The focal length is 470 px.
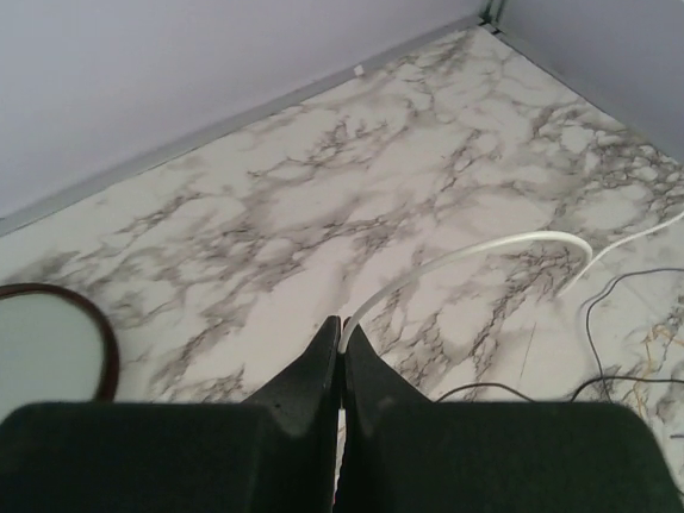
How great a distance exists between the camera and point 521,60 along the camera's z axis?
0.708m

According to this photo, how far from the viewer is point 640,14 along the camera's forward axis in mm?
630

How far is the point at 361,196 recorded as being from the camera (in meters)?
0.550

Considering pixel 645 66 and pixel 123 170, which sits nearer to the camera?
pixel 123 170

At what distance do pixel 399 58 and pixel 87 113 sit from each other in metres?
0.430

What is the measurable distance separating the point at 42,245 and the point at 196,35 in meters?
0.285

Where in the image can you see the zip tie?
(515, 239)

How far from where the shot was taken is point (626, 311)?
1.576 ft

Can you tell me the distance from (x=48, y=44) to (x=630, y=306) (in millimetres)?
636

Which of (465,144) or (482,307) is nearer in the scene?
(482,307)

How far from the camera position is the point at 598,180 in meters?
0.580

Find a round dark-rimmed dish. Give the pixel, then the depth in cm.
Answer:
(32, 349), 41.0 cm

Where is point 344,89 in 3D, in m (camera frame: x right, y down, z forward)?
(0.004, -0.232, 0.653)

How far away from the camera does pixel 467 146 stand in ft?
1.976

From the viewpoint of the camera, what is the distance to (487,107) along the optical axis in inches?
25.42

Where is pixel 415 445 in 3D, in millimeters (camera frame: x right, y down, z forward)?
(5, 13, 32)

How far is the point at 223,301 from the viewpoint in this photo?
0.469 m

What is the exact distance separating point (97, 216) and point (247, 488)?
55.8cm

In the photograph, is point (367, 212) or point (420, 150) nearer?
point (367, 212)
